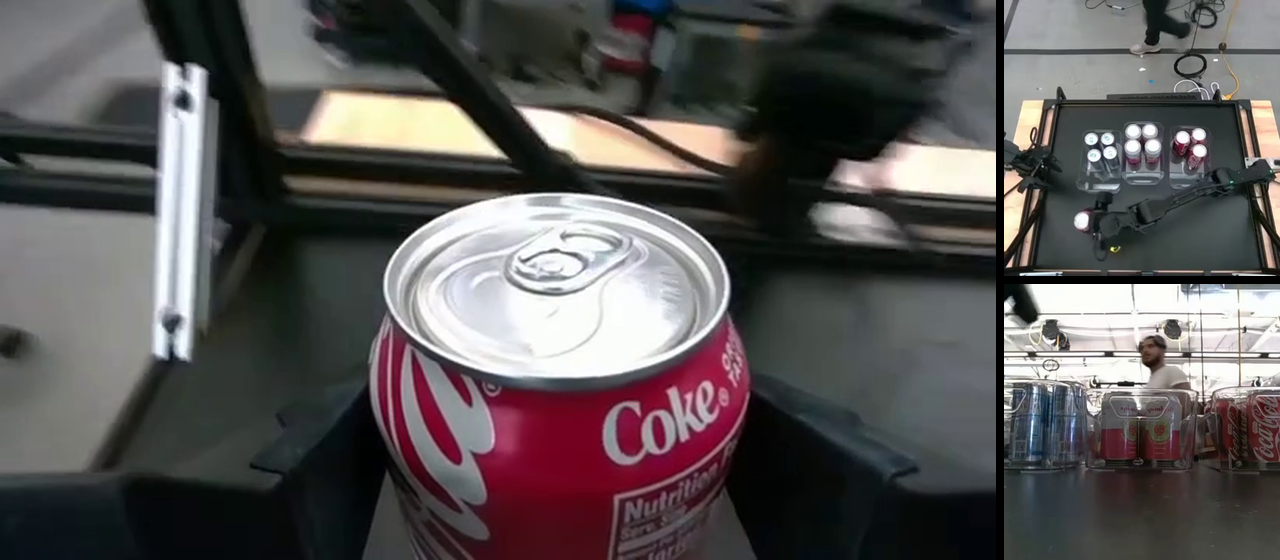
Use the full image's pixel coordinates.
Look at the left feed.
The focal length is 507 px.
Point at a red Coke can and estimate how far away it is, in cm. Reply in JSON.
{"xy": [556, 388], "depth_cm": 7.1}
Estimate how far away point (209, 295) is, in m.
0.292
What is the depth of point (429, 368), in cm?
7.6
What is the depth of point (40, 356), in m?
0.265
